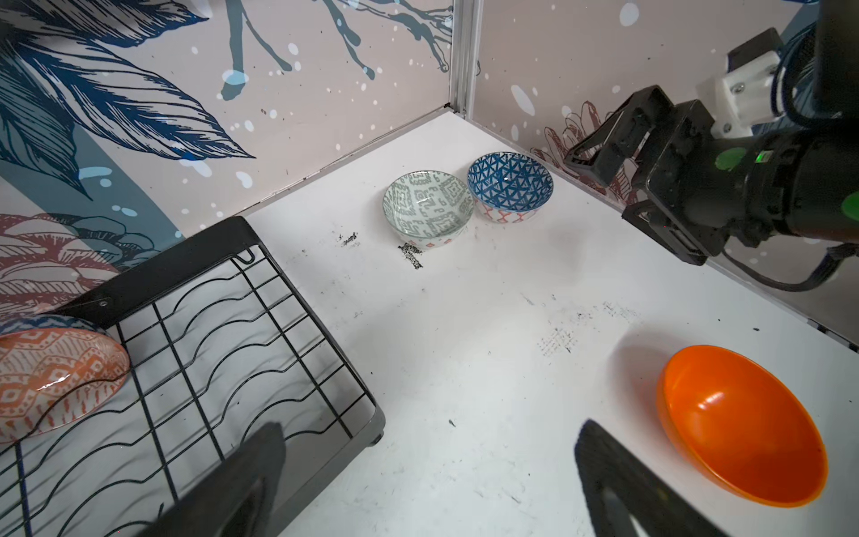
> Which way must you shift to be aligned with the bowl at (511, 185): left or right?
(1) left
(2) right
2
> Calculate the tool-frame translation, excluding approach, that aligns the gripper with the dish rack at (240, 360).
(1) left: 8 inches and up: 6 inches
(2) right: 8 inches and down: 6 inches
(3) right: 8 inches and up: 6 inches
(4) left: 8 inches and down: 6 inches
4
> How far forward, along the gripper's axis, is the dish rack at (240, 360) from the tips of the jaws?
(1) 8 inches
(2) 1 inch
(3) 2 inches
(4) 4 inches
1
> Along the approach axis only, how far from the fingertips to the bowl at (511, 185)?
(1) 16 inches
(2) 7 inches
1
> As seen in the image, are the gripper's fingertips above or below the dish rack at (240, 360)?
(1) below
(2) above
1
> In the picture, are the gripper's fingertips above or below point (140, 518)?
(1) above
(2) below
1
